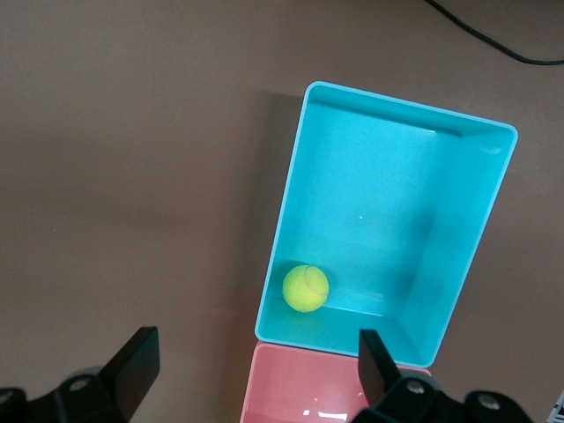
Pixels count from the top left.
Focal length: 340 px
Suppose two copies of the blue bin at x=394, y=181 slid sideways at the same speed in opposite directions. Which way, right or left, is the one that exits the photo last going? left
Which way, left or right, should you tell someone standing in front of the camera and facing it to turn so the blue bin at x=394, y=181 is straight ahead? left
